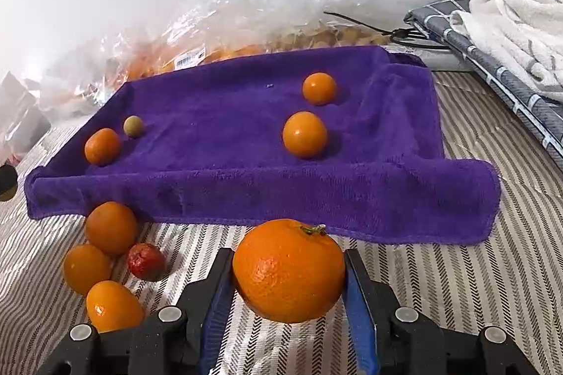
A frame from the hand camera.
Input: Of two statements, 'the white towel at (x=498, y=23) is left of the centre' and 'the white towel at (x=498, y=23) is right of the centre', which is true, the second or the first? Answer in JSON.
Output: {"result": "the second"}
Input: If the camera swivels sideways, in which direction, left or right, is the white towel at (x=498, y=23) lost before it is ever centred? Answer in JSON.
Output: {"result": "left"}
